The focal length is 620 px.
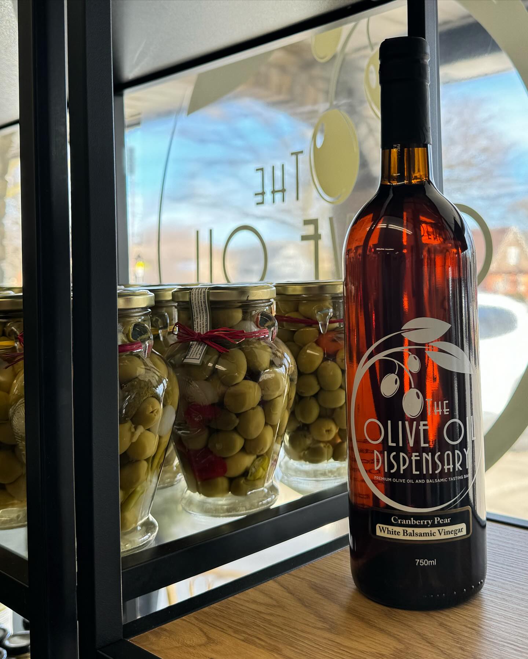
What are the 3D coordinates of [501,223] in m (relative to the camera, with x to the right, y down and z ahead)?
(0.26, -0.12, 0.68)

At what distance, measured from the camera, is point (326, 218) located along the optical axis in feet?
2.58

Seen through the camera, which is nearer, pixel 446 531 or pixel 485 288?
pixel 446 531

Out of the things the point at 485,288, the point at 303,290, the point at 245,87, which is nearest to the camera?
the point at 303,290

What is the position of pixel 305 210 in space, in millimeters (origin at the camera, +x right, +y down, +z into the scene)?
(55, -155, 806)

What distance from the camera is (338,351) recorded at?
0.52 metres

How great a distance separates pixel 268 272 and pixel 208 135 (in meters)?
0.25

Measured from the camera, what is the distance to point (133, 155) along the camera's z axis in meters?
1.01

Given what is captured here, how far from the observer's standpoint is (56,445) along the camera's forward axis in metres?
0.33

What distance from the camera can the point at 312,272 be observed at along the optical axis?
2.64 ft

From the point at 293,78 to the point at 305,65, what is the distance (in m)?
0.03

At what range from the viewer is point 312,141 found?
0.81 m

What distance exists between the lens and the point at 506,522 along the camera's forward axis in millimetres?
494

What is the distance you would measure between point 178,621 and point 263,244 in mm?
578

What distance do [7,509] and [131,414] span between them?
133 mm

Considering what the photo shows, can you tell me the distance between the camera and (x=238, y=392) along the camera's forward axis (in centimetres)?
43

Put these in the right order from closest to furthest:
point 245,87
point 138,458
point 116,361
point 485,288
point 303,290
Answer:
1. point 116,361
2. point 138,458
3. point 303,290
4. point 485,288
5. point 245,87

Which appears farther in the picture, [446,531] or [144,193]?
[144,193]

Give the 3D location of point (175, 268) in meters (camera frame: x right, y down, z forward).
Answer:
(-0.14, -0.10, 0.97)

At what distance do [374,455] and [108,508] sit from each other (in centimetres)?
15

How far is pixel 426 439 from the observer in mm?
333

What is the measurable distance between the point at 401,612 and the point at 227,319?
0.70ft
